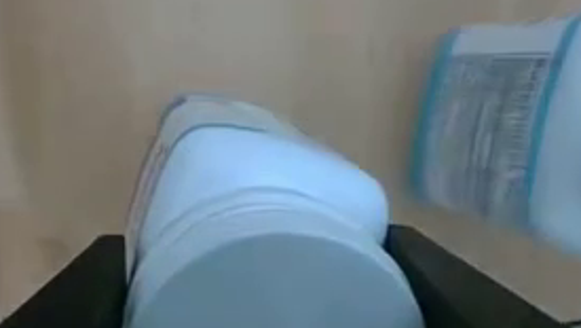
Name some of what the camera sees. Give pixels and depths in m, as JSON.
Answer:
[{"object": "white medicine bottle", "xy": [260, 318], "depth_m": 0.082}]

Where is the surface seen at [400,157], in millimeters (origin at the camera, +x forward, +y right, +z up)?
(198, 29, 2)

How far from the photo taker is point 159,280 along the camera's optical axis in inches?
3.17

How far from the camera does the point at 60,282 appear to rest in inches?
3.24

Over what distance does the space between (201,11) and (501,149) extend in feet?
0.26

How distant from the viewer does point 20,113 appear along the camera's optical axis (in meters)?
0.30

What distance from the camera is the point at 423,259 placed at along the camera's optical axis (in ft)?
0.30

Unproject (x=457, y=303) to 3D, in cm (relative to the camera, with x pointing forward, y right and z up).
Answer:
(8.1, 1.8, -1.5)

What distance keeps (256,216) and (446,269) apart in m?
0.03

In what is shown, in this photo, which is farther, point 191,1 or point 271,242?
point 191,1

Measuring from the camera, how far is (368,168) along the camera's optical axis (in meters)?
0.20

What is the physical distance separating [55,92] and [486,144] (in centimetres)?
21.0

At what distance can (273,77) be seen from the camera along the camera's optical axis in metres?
0.18

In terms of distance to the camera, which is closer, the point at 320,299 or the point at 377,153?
the point at 320,299

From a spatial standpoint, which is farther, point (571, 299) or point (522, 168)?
point (571, 299)

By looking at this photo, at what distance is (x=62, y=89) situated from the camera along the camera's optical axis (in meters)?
0.31

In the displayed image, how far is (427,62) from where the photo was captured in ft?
0.65

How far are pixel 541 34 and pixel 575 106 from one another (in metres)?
0.03
